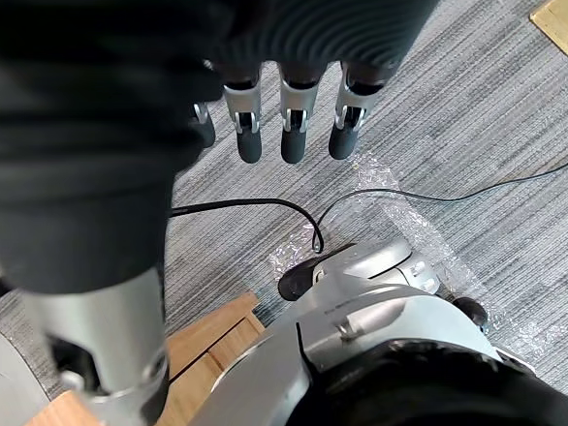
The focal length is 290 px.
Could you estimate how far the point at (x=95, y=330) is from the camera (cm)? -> 6.2 cm
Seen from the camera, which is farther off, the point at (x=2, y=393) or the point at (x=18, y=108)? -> The point at (x=2, y=393)
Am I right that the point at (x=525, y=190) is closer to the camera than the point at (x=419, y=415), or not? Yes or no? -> No
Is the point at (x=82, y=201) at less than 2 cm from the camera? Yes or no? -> No
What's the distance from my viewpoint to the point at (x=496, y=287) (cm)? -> 60.3 cm
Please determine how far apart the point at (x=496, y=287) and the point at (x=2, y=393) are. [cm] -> 106.4 cm
